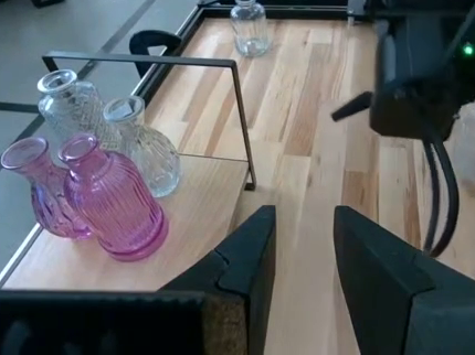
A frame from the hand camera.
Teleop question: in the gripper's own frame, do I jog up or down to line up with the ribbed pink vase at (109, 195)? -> down
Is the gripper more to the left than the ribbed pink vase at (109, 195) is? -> no
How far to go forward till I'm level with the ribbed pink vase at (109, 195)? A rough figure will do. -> 17 cm
